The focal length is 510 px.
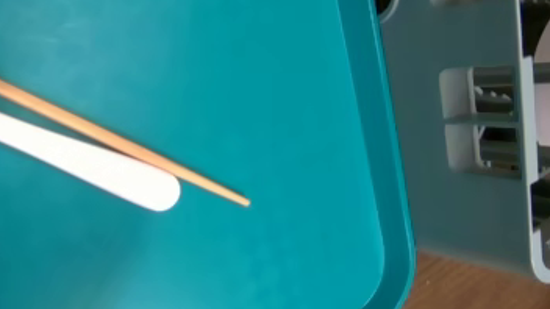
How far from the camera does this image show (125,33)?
25.5 centimetres

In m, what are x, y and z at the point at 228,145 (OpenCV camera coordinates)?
(-0.026, -0.004, 0.290)

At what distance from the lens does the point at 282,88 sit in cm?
30.5

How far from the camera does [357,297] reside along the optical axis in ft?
1.16

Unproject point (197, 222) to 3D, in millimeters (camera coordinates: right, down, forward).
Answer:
(-44, 39, 284)

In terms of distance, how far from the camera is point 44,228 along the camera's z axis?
0.24 meters

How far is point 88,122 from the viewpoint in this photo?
24.5 cm

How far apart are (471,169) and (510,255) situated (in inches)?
2.14

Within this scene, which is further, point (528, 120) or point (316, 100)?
point (316, 100)

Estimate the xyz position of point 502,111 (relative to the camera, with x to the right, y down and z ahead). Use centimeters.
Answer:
(12.2, -2.2, 28.3)

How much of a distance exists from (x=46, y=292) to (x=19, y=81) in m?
0.10

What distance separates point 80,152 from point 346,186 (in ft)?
0.56

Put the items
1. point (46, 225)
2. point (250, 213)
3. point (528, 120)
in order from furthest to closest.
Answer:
1. point (250, 213)
2. point (528, 120)
3. point (46, 225)

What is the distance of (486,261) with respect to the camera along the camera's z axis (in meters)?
0.31

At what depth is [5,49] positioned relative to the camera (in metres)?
0.23

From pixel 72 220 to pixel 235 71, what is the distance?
119mm

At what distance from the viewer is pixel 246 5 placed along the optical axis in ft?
0.95

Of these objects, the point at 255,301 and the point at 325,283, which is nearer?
the point at 255,301

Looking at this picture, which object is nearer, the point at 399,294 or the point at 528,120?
the point at 528,120

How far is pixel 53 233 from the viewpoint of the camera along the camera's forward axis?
0.24m

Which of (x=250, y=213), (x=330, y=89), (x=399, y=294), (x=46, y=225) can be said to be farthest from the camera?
(x=399, y=294)

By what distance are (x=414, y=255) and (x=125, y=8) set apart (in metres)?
0.24
